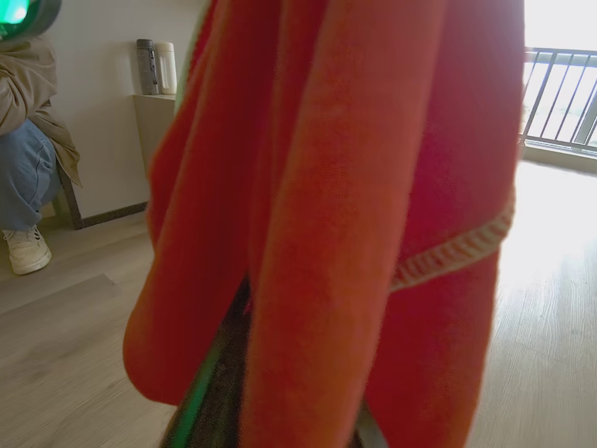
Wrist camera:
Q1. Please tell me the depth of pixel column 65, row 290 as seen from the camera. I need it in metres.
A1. I'd say 0.872 metres.

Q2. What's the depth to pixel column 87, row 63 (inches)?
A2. The camera is 41.2 inches from pixel column 87, row 63.

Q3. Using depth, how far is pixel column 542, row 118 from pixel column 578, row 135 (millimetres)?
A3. That's roughly 324 millimetres.

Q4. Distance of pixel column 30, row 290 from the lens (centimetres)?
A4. Around 85.8 centimetres.

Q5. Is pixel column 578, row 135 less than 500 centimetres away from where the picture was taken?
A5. Yes

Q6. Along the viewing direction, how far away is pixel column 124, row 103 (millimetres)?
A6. 1194 millimetres from the camera.

